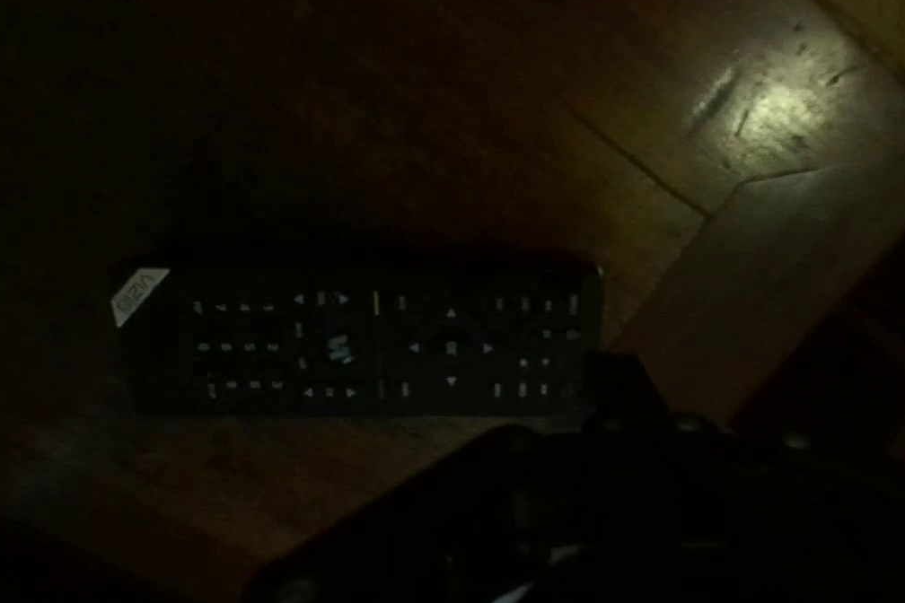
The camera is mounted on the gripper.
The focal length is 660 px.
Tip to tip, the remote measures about 0.158 m.
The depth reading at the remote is 0.219 m.
